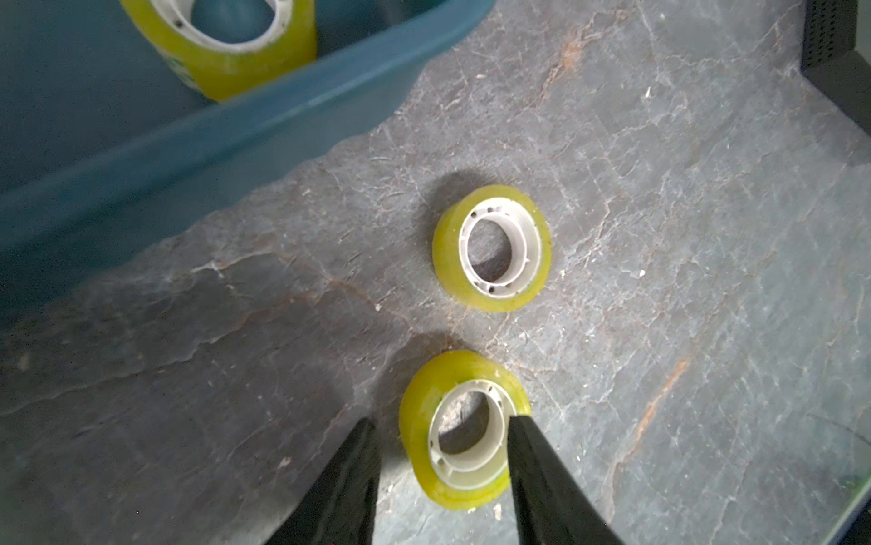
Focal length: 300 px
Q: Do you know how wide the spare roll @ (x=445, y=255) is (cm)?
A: About 4.8 centimeters across.
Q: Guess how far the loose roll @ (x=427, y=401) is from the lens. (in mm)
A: The loose roll @ (x=427, y=401) sits about 107 millimeters away.
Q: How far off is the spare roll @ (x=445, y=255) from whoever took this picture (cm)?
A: Maybe 11.5 centimeters.
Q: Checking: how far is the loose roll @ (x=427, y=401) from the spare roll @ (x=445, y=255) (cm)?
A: The distance is about 5.0 centimeters.
